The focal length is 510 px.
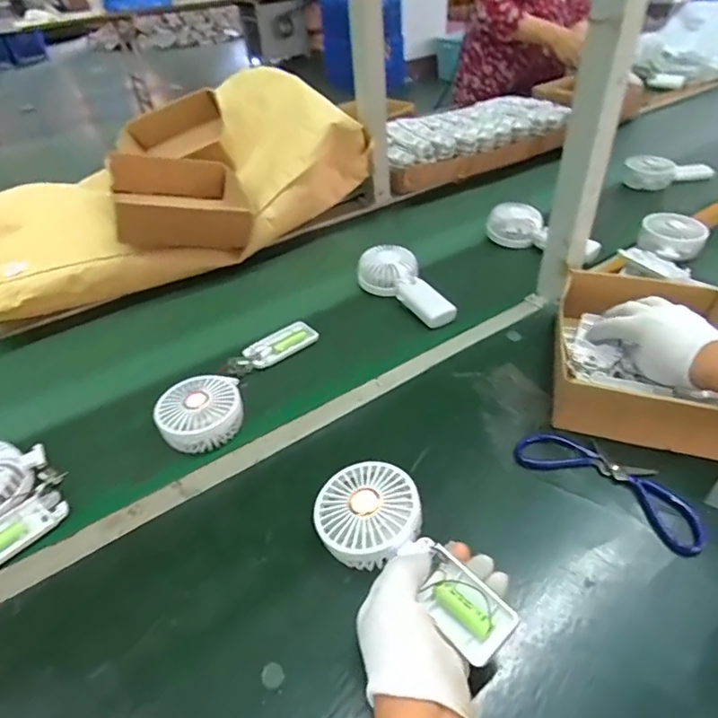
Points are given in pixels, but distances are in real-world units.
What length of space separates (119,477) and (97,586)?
138 mm

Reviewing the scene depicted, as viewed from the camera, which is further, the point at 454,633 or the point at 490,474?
the point at 490,474

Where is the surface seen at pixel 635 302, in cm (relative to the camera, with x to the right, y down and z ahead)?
(31.4, -6.4, 57.9)

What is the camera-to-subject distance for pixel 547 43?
142.8 cm

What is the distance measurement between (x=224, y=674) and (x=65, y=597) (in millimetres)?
149

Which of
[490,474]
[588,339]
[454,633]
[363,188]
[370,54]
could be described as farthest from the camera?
[363,188]

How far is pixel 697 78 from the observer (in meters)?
1.554

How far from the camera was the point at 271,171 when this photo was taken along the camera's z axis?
891 millimetres

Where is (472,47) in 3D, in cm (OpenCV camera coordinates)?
(33.2, -91.3, 149.6)

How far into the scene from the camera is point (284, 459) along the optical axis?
52.3 centimetres

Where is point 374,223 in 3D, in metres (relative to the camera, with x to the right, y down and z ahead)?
(0.029, -0.251, 0.951)

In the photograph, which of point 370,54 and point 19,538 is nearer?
point 19,538

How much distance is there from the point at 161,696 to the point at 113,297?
1.869 ft

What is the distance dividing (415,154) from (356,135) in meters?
0.158

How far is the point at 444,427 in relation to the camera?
52.7 cm

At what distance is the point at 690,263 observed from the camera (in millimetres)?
771

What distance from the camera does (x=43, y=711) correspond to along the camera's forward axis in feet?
1.194

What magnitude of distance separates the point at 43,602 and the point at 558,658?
40.9 cm

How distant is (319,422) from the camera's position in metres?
0.562

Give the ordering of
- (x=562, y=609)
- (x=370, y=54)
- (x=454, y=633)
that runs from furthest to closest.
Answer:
(x=370, y=54) → (x=562, y=609) → (x=454, y=633)

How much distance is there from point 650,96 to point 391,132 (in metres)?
0.931

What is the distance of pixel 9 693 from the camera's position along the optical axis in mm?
373

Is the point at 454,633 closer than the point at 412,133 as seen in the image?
Yes
